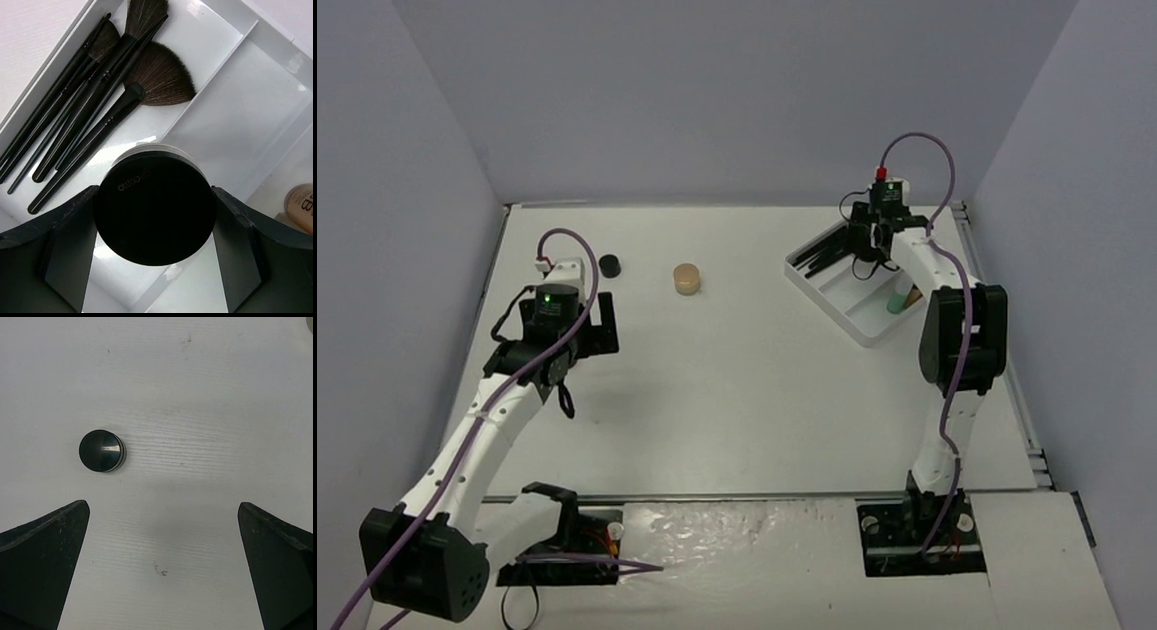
To be in line with the small black pot located at column 102, row 450, the fingertips should slide 2.7 inches left.
From where the picture was taken, the small black pot located at column 102, row 450 is about 10.5 inches away.
